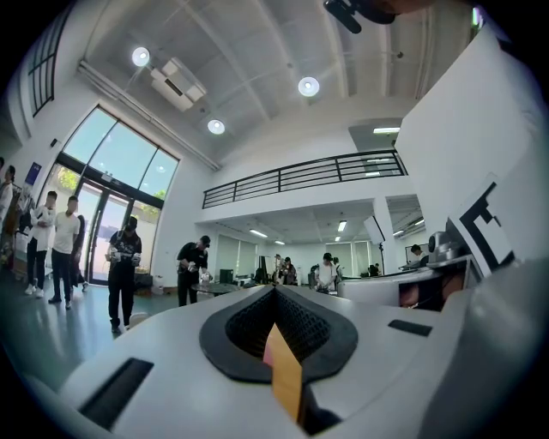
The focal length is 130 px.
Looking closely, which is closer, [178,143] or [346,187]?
[346,187]

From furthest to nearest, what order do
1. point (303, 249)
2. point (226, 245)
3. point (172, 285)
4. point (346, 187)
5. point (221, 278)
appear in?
point (303, 249)
point (226, 245)
point (221, 278)
point (172, 285)
point (346, 187)

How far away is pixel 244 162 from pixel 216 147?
155.1cm

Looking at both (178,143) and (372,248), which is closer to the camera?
(178,143)

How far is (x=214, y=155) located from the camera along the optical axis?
383.7cm

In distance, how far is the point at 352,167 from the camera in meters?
2.155

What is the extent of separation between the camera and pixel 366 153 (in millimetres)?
2081

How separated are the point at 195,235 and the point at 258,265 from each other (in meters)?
3.740

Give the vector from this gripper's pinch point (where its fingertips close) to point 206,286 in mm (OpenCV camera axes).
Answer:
(-919, 827, 1399)

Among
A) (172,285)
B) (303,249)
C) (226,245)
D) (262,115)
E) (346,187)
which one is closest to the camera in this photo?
(346,187)

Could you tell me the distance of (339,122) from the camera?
8.005 ft

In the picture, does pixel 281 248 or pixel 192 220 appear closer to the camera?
pixel 192 220

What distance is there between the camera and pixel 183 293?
1.659 m

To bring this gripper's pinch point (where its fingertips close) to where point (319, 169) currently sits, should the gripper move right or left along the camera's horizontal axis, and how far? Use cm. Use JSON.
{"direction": "right", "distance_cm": 90.4}

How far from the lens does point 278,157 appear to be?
2.966m

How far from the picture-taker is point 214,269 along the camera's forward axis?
371.3 centimetres

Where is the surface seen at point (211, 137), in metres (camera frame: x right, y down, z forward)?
(-2.064, -2.744, 3.572)

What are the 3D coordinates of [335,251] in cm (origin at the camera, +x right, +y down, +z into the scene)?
(259.3, 129.5, 511.0)

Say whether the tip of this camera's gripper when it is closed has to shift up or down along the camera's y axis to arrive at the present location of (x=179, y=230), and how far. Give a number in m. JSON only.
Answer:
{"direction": "down", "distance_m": 0.181}

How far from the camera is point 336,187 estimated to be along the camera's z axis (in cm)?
206.6

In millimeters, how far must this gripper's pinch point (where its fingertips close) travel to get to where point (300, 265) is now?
5664

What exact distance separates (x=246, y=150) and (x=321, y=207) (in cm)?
267.7

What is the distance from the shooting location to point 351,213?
271.7 cm

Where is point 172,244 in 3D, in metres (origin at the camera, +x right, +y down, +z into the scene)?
(-2.502, 0.584, 2.691)

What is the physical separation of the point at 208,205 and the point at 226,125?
97.95 inches

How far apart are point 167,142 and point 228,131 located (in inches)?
71.74

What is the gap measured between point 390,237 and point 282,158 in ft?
8.815
